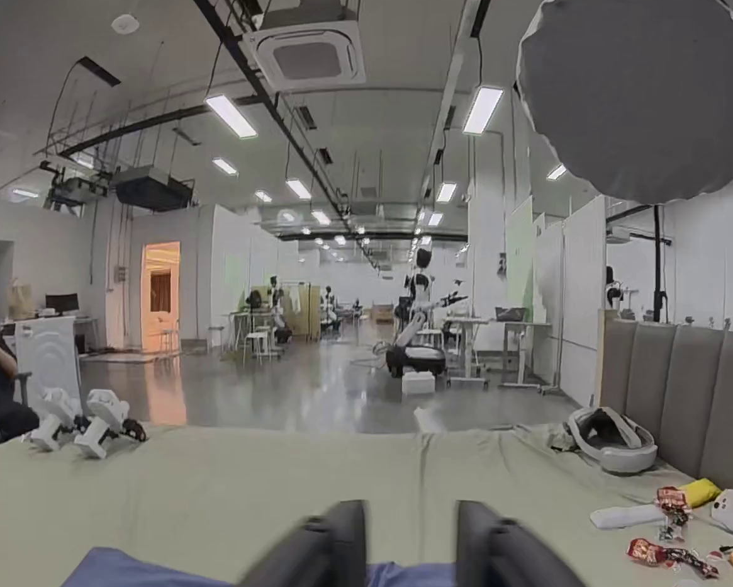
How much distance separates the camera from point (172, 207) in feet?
22.882

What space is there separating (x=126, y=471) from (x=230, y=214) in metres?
7.494

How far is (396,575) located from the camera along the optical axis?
0.343 meters

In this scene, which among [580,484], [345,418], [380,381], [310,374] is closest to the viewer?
[580,484]

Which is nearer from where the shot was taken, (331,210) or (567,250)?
(567,250)

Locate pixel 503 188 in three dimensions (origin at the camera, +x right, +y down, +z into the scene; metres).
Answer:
(2.379, -1.972, 6.023)

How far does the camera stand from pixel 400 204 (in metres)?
8.072

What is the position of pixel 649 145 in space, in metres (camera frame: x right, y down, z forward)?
(0.867, -0.526, 0.857)

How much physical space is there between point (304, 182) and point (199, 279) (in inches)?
119.83

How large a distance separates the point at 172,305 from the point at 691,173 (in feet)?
26.313

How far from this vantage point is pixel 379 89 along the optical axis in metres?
6.032

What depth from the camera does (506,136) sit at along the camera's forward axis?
604.7 cm

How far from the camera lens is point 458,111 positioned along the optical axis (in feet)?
20.413

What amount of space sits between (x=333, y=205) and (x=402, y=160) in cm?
181.9

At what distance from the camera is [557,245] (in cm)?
337.3

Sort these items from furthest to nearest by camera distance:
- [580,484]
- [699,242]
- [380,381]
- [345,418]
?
[699,242] > [380,381] > [345,418] > [580,484]

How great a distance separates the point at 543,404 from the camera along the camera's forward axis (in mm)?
2910

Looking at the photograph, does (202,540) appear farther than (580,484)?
No

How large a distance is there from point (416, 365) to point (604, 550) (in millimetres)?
3662

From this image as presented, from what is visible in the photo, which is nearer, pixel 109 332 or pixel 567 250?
pixel 567 250

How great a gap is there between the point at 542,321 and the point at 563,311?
363mm

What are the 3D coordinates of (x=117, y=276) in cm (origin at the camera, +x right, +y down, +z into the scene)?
(-526.8, -59.0, 652.1)

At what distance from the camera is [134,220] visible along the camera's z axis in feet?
23.002
